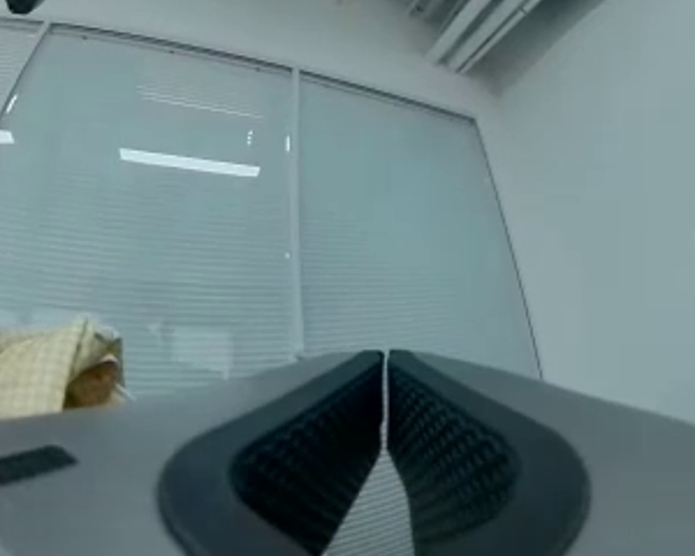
From the camera's viewpoint, the closer of pixel (397, 93) and pixel (174, 112) is pixel (174, 112).
The real-world distance between pixel (140, 251) and pixel (397, 93) is approximately 138.5 centimetres.
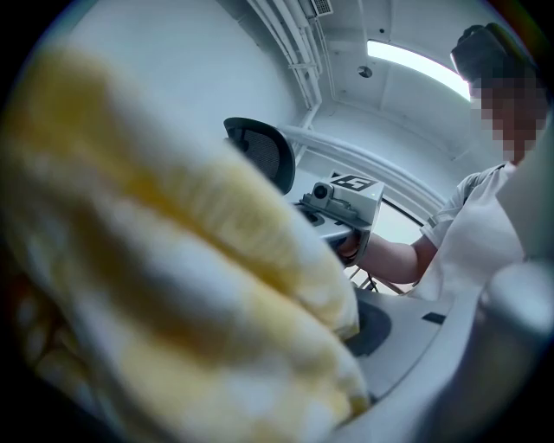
The real-world distance between pixel (299, 116) and pixel (331, 162) is approximately 124.1 centimetres.
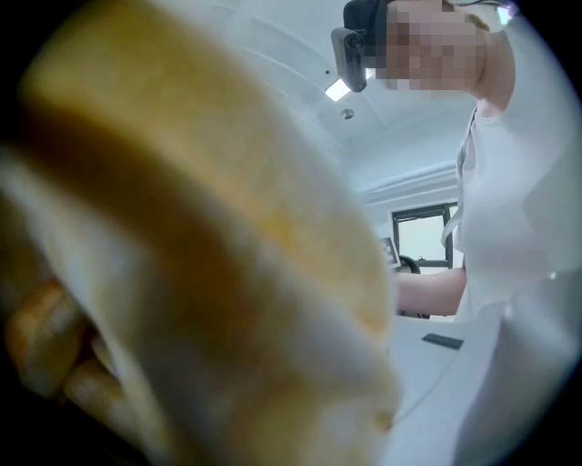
The real-world distance between pixel (356, 127) and pixel (354, 171) is approximately 86.9 centimetres.
